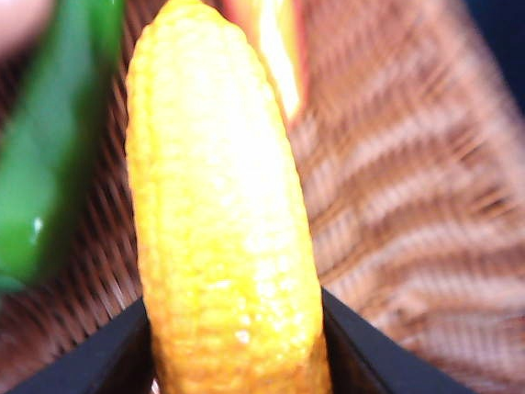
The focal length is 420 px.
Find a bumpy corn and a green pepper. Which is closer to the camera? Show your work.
Bumpy corn: pixel (223, 234), depth: about 8.4 cm
Green pepper: pixel (34, 187), depth: about 13.5 cm
Depths: 8.4 < 13.5
Answer: bumpy corn
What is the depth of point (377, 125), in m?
0.159
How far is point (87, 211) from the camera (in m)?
0.168
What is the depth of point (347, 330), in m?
0.092
